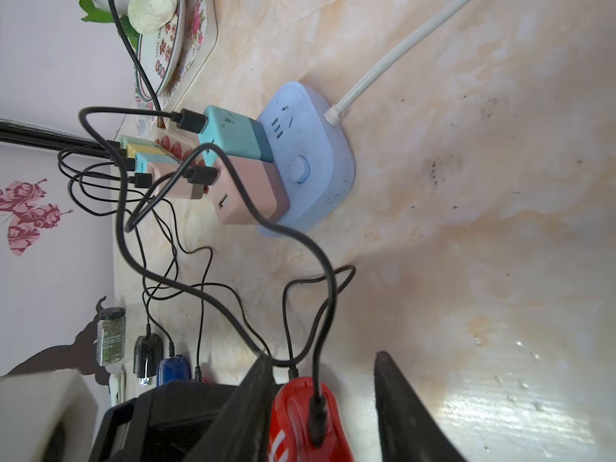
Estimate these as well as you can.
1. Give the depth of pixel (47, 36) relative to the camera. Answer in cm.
51.0
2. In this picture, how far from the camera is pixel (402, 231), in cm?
16.7
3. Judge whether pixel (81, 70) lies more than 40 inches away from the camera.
No.
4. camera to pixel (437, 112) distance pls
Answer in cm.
15.1
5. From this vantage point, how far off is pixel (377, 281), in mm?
180
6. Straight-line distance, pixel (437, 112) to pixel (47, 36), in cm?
73.2
